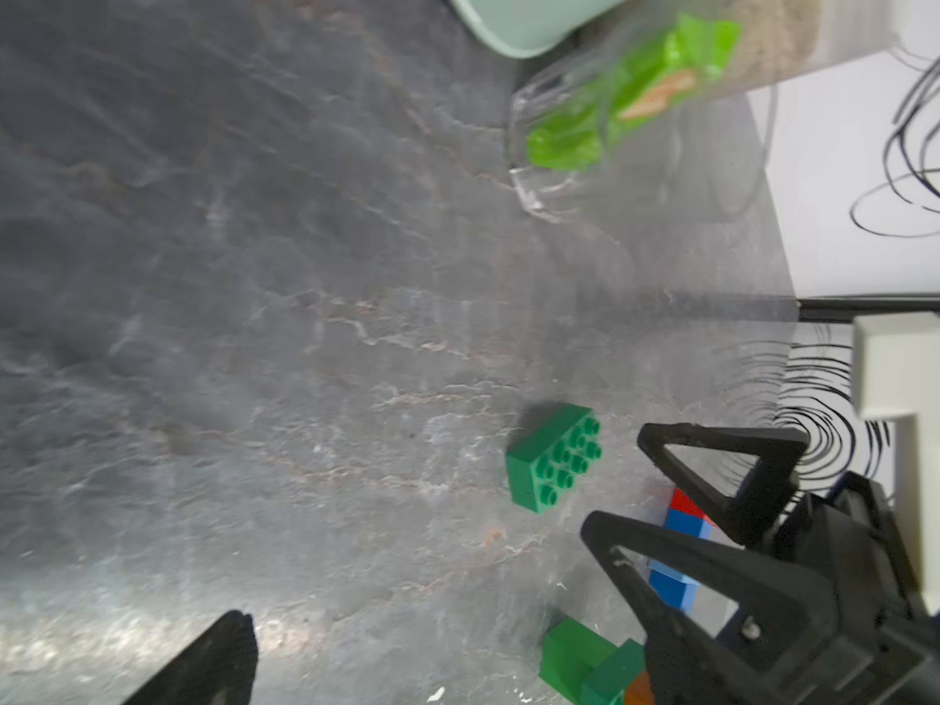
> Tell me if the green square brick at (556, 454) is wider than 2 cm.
yep
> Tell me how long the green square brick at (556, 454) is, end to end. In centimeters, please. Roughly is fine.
7
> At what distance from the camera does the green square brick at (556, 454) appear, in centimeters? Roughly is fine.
24
